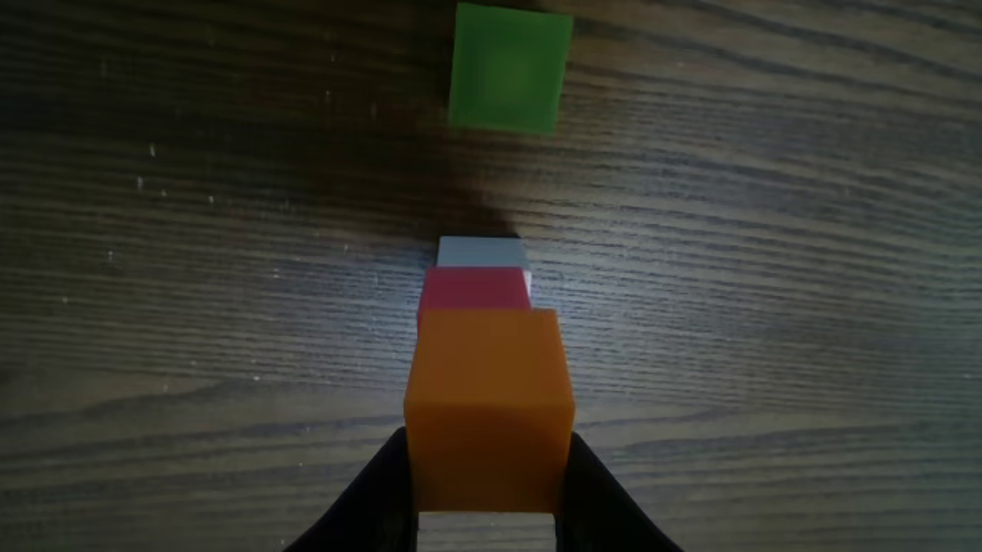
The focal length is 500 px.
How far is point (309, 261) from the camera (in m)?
0.16
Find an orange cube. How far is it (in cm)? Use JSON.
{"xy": [488, 391], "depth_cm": 8.3}
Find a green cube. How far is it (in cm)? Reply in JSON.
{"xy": [510, 40], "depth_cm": 10.9}
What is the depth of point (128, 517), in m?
0.20
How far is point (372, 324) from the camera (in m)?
0.17
